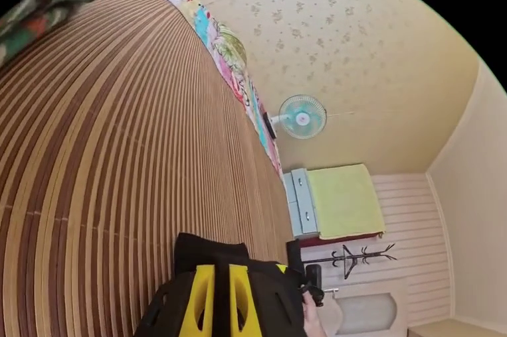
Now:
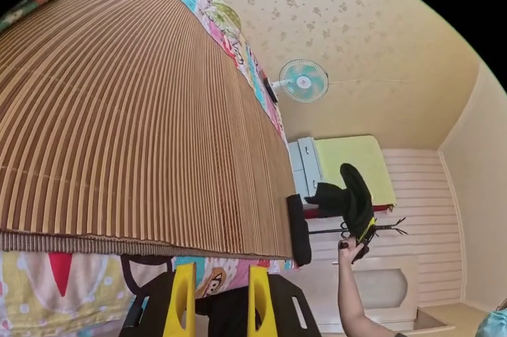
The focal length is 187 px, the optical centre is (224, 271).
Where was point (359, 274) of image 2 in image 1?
[350, 301]
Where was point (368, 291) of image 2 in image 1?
[358, 315]
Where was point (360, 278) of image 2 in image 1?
[350, 305]
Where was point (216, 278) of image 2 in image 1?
out of view
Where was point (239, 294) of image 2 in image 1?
out of view
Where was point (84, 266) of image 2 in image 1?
out of view
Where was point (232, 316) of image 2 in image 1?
out of view
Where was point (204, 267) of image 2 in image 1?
out of view
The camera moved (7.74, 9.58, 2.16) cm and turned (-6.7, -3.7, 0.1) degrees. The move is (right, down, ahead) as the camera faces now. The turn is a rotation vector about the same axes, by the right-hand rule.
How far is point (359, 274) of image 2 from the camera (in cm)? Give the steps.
Match in image 1: (350, 301)
Lens distortion: too large to triangulate
Depth ≈ 203.9 cm
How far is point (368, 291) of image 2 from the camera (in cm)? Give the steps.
Match in image 1: (358, 315)
Lens distortion: too large to triangulate
Depth ≈ 200.0 cm
